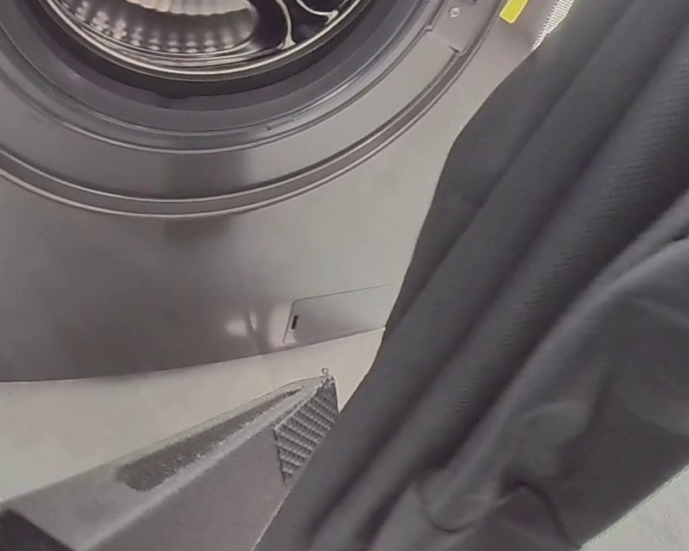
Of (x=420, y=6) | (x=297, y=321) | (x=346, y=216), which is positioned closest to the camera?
(x=420, y=6)

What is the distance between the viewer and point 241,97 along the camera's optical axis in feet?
1.148

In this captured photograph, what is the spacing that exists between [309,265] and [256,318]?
0.087 m

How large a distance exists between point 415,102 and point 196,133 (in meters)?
0.178

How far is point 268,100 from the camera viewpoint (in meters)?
0.336

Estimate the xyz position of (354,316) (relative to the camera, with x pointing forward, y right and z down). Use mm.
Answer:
(578, 12, 50)

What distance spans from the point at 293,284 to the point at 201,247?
11.2 centimetres

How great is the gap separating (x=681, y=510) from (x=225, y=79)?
753 millimetres

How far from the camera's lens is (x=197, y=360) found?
20.59 inches

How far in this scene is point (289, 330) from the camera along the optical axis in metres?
0.545

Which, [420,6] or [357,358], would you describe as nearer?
[420,6]

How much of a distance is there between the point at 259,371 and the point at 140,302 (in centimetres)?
17.9

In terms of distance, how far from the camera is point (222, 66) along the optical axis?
0.367 m

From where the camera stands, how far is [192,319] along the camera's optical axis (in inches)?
18.59

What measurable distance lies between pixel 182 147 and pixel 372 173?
0.164 meters

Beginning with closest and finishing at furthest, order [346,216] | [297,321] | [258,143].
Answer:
[258,143], [346,216], [297,321]

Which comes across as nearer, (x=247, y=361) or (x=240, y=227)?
(x=240, y=227)

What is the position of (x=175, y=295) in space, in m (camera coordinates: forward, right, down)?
(0.439, -0.156, 0.022)

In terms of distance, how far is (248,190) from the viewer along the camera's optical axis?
0.388m

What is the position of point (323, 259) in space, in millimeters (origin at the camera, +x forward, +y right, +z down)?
(475, -21, -16)

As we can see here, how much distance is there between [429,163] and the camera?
1.395 feet

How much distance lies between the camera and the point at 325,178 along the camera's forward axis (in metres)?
0.398

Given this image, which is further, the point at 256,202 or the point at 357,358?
the point at 357,358
